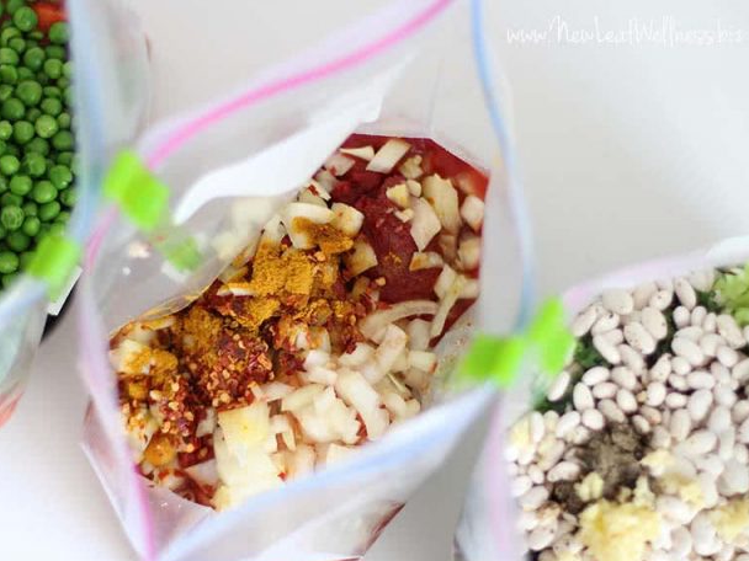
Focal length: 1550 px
1. Judging from the image, how far is the chopped white onion near (396, 315) from the point at (631, 218) (mm)? Roughly is fine.
102 millimetres
2. Judging from the image, how far is the point at (197, 423) from the point at (277, 175) (mm)? Roughly is fine.
90 millimetres
3. The point at (631, 218) or the point at (688, 460): which one is nearer the camera?
the point at (688, 460)
4. Quick one: depth of the chopped white onion near (396, 315) (mm)? Roughly is fine.
513 millimetres
5. For this image, determine the depth of the point at (277, 175). Measure in mm. Roughly is fine.
470 millimetres
